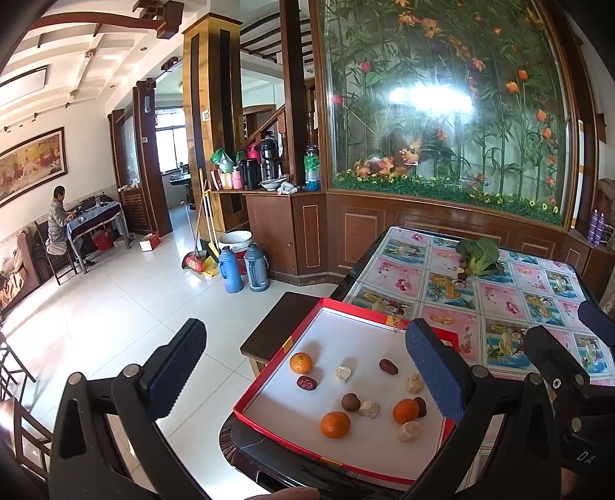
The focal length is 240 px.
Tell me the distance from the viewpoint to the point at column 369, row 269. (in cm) 55.1
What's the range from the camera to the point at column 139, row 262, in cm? 232.8
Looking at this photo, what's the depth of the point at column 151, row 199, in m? 2.818
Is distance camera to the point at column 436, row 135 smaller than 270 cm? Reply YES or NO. YES
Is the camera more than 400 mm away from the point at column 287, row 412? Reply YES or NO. NO
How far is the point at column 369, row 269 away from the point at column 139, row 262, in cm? 277.4
